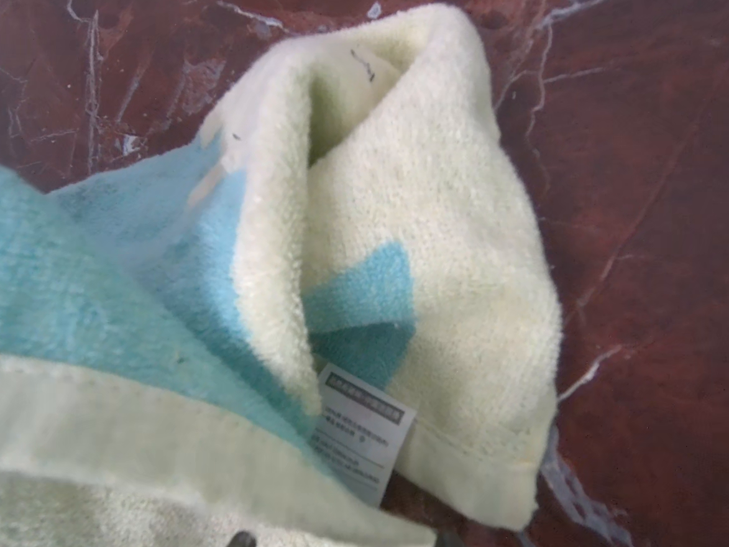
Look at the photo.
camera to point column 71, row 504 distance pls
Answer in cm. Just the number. 8.8
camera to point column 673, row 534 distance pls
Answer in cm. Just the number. 9.8
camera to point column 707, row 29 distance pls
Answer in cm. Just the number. 13.0
